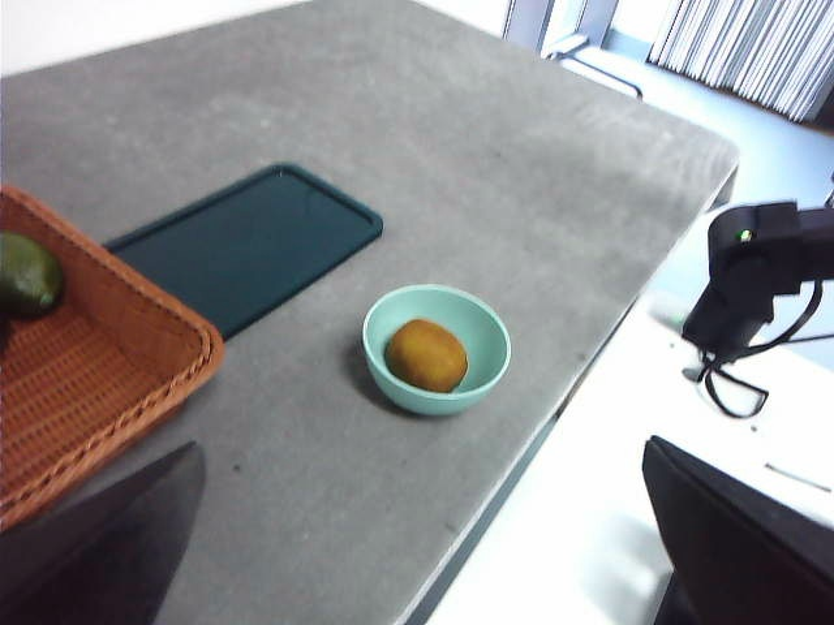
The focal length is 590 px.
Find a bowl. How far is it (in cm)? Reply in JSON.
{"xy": [459, 311], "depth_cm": 51.6}
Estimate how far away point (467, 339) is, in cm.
51.5
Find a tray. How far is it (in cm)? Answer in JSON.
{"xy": [97, 371], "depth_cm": 45.3}
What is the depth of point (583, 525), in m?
0.437
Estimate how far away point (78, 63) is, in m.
0.791
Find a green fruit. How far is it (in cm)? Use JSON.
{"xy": [30, 270], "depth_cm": 45.0}
